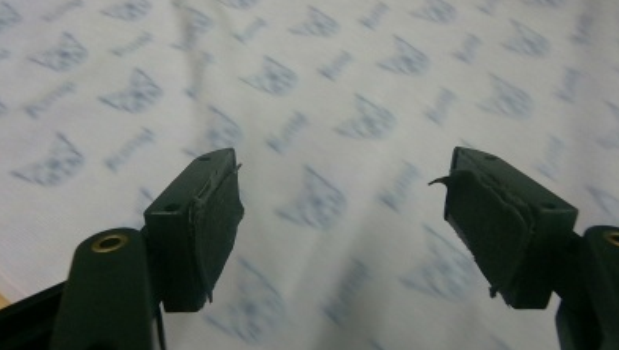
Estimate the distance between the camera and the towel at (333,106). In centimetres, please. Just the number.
18.7
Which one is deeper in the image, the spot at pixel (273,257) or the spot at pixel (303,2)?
spot at pixel (303,2)
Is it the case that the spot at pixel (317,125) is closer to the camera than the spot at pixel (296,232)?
No
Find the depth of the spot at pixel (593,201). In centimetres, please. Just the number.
16.0
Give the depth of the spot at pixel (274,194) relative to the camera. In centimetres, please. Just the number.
15.9
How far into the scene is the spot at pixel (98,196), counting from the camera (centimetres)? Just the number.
15.8
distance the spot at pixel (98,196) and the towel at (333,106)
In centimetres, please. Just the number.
12.3
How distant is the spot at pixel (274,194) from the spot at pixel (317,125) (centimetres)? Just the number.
4.6
